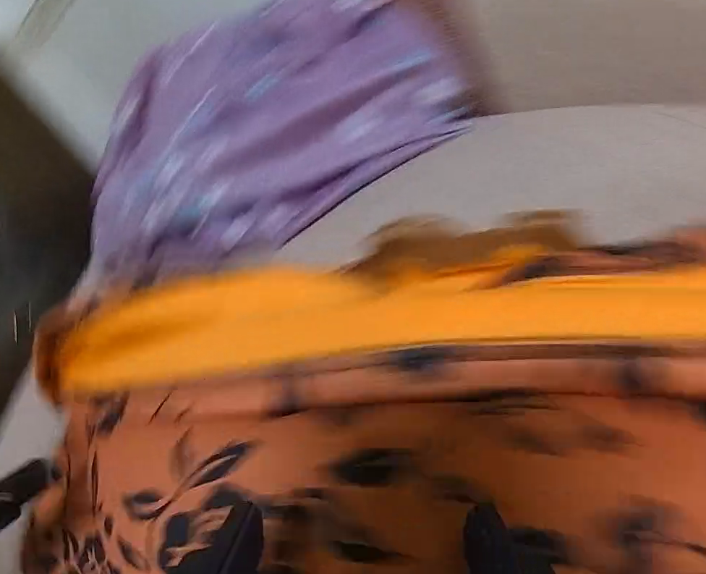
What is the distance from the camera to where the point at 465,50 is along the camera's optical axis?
388mm

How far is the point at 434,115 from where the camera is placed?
15.55 inches

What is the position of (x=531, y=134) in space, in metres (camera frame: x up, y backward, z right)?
(0.146, -0.369, 0.157)

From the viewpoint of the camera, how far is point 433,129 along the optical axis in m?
0.397

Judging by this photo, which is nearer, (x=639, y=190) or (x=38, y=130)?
(x=639, y=190)

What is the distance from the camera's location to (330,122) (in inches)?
14.96

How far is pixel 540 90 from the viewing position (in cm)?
38.1

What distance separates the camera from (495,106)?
0.410 m

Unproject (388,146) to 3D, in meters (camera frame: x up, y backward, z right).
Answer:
(0.129, -0.393, 0.031)

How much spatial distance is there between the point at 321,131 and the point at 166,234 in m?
0.171

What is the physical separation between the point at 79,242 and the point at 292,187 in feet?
2.735

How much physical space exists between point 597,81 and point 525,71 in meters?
0.070

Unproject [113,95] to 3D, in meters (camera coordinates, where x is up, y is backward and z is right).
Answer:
(0.510, -0.926, -0.576)

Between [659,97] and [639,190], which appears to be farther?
[659,97]

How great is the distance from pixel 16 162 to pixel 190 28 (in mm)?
499

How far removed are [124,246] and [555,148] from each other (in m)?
0.426

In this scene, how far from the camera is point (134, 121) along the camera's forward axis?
665 mm

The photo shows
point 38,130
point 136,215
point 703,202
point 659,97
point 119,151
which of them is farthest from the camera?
point 38,130

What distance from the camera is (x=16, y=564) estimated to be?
270 millimetres

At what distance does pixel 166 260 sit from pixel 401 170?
9.85 inches

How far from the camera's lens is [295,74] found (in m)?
0.408

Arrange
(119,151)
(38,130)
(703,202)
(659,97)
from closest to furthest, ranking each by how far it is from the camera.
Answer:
1. (703,202)
2. (659,97)
3. (119,151)
4. (38,130)

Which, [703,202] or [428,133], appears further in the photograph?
[428,133]
